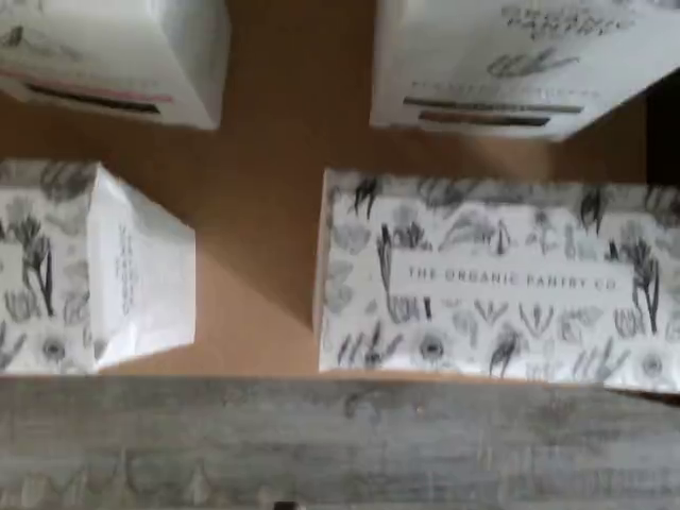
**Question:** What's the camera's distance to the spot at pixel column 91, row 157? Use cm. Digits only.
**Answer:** 38.0

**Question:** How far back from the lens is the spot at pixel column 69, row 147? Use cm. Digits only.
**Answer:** 37.9

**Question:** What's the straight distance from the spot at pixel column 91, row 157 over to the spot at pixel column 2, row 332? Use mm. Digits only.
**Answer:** 209

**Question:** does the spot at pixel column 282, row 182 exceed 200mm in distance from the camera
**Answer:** Yes

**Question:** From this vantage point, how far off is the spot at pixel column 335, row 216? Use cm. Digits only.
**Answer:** 20.0

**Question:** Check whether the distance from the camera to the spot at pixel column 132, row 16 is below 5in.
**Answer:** No

